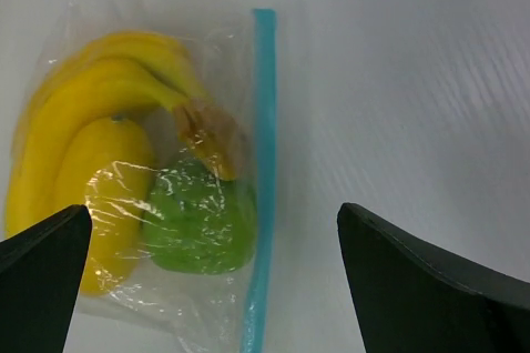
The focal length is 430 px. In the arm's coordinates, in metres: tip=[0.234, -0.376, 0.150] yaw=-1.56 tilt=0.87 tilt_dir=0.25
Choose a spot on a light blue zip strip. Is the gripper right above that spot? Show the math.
Light blue zip strip: pixel (256, 299)
Spot straight below the gripper: (258, 191)
Error right in the image: about -0.007 m
Error up in the image: about -0.070 m
Image right, in the arm's axes = (cos(yaw), sin(yaw)) = (cos(-1.56), sin(-1.56)) = (0.011, -1.000)
Image up, in the arm's axes = (-sin(yaw), cos(yaw)) = (1.000, 0.011)
Move = error right * image right + error up * image up = -0.007 * (0.011, -1.000) + (-0.070) * (1.000, 0.011) = (-0.070, 0.006) m
New position = tip + move = (0.234, -0.376) + (-0.070, 0.006) = (0.164, -0.370) m
Distance to move = sqrt((-0.070)^2 + 0.006^2) = 0.070 m
Lined up (within 0.02 m)? 0.070 >= 0.02, so no
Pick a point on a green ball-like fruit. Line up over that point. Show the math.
Green ball-like fruit: pixel (200, 215)
Spot straight below the gripper: (258, 191)
Error right in the image: about -0.027 m
Error up in the image: about -0.011 m
Image right, in the arm's axes = (cos(yaw), sin(yaw)) = (cos(-1.56), sin(-1.56)) = (0.011, -1.000)
Image up, in the arm's axes = (-sin(yaw), cos(yaw)) = (1.000, 0.011)
Move = error right * image right + error up * image up = -0.027 * (0.011, -1.000) + (-0.011) * (1.000, 0.011) = (-0.011, 0.027) m
New position = tip + move = (0.234, -0.376) + (-0.011, 0.027) = (0.223, -0.349) m
Distance to move = sqrt((-0.011)^2 + 0.027^2) = 0.029 m
Lined up before moving (within 0.02 m)? 0.029 >= 0.02, so no
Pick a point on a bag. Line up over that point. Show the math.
Bag: pixel (145, 127)
Spot straight below the gripper: (258, 191)
Error right in the image: about -0.058 m
Error up in the image: about 0.035 m
Image right, in the arm's axes = (cos(yaw), sin(yaw)) = (cos(-1.56), sin(-1.56)) = (0.011, -1.000)
Image up, in the arm's axes = (-sin(yaw), cos(yaw)) = (1.000, 0.011)
Move = error right * image right + error up * image up = -0.058 * (0.011, -1.000) + 0.035 * (1.000, 0.011) = (0.034, 0.058) m
New position = tip + move = (0.234, -0.376) + (0.034, 0.058) = (0.268, -0.318) m
Distance to move = sqrt(0.034^2 + 0.058^2) = 0.067 m
Lined up before moving (within 0.02 m)? 0.067 >= 0.02, so no
